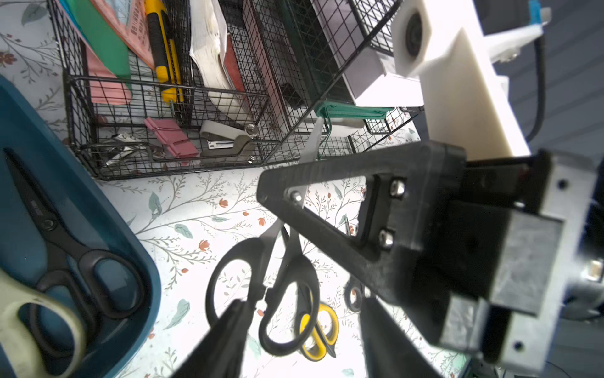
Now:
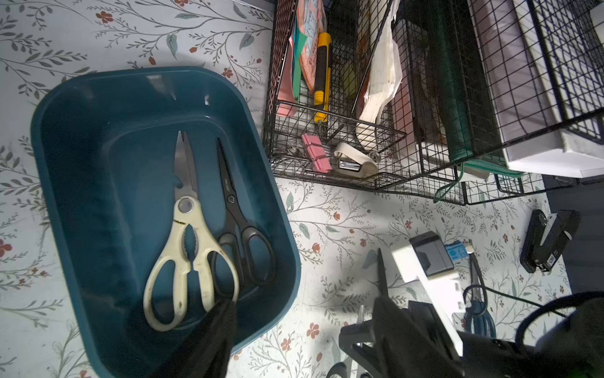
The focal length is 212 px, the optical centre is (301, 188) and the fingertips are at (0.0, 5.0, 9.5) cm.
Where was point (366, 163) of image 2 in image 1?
[239, 137]
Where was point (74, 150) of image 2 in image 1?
out of view
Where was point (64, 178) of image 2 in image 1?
out of view
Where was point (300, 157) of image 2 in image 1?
[148, 147]
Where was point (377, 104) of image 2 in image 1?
[213, 63]
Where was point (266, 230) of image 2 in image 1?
[122, 246]
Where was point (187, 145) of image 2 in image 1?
out of view
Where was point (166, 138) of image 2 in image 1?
out of view
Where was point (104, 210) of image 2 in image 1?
out of view
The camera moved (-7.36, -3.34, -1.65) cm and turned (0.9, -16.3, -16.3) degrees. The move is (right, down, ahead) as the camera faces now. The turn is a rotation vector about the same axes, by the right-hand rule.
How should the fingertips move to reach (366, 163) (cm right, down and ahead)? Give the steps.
In image 1: (239, 137)
Lens distortion: small
Corrected for the turn = (239, 137) rotated by (-0.9, 16.3, 16.3) degrees = (316, 136)
Shift in x = 316 - 366 = -50 px
Pixels from centre = 316 - 301 = 15 px
Depth = (focal length · move right - pixels from centre · move ahead) / shift = (212 · (-7.36) - 15 · (-1.65)) / (-50) = (-1560.32 - (-24.75)) / (-50) = -1535.57 / (-50) = 30.7 cm
Right of the camera ≈ 9.4 cm
Down from the camera ≈ -3.4 cm
Offset = (right, down, depth) - fingertips = (9.4, -3.4, 30.7) - (0.0, 5.0, 9.5) = (9.4, -8.4, 21.2) cm
Between the fingers? no
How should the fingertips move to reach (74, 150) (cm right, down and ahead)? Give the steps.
In image 1: out of view, so can't triangulate
Depth by eye ≈ 18.7 cm
Right of the camera ≈ -20.2 cm
Down from the camera ≈ -3.1 cm
Offset = (right, down, depth) - fingertips = (-20.2, -3.1, 18.7) - (0.0, 5.0, 9.5) = (-20.2, -8.1, 9.2) cm
Between the fingers? no
